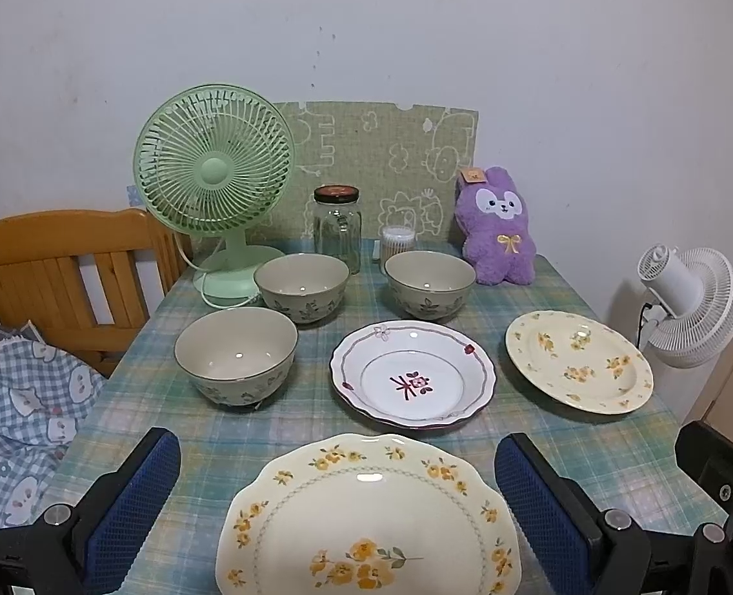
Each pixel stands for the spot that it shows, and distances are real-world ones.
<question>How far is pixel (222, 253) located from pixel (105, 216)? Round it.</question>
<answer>about 29 cm</answer>
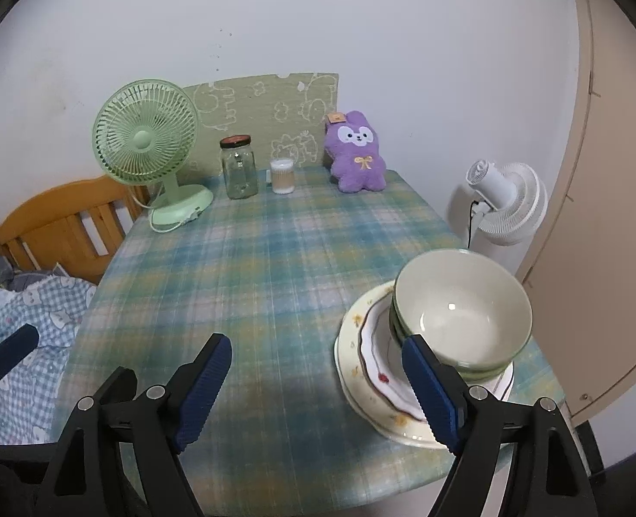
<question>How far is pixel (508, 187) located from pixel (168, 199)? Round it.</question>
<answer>about 93 cm</answer>
